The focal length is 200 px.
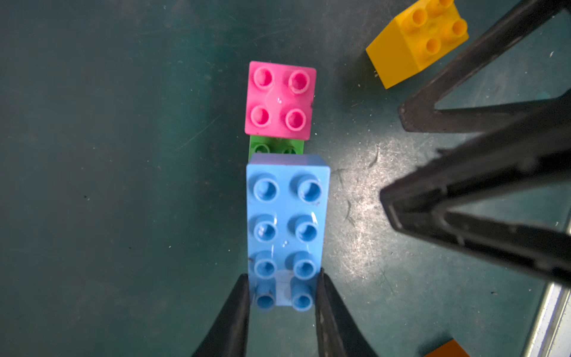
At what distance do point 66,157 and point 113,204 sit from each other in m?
0.046

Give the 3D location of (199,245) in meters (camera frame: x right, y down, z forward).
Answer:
(-0.065, 0.053, 0.157)

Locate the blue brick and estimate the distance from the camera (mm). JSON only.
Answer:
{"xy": [285, 216], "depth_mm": 81}

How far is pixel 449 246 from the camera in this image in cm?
6.2

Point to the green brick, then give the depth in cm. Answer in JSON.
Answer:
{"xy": [274, 147], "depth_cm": 11.4}

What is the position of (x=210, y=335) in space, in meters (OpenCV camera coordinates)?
(-0.022, 0.046, 0.061)

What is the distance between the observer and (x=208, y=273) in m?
0.160

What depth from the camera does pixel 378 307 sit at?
0.168 metres

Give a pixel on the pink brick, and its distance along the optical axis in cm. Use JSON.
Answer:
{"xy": [279, 98], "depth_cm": 9.1}

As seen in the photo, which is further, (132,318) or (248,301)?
(132,318)

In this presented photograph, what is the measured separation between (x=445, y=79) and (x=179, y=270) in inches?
8.11

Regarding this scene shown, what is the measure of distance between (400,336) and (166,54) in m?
0.281

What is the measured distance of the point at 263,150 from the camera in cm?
10.9

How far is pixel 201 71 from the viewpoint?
0.465 feet

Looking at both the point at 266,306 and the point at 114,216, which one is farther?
the point at 114,216

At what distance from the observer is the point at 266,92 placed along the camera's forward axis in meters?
0.091

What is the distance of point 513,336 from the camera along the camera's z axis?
6.95 inches

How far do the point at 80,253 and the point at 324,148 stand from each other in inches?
8.05

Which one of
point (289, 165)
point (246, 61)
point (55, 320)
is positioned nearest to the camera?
point (289, 165)

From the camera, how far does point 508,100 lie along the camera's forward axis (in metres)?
0.152
